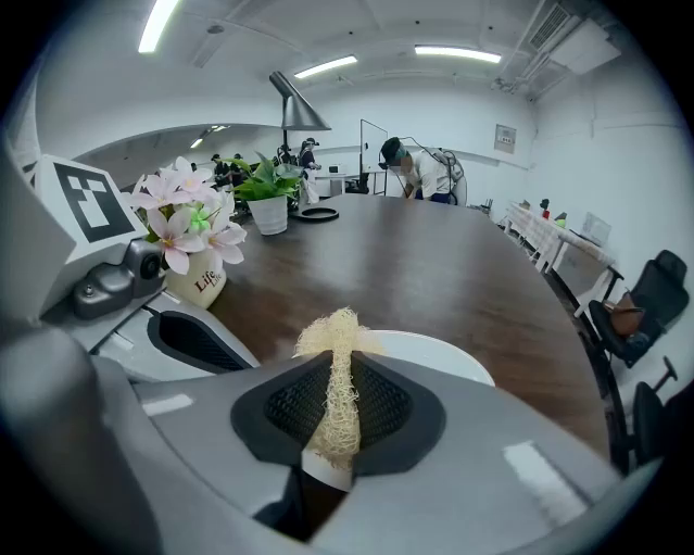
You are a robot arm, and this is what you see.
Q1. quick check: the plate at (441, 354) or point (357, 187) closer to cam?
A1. plate at (441, 354)

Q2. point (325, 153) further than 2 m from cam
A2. yes

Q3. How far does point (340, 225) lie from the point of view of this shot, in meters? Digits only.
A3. 0.452

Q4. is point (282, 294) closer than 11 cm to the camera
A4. no

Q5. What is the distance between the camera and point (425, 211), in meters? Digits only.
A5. 0.599

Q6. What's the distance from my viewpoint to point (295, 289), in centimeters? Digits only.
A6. 22.6

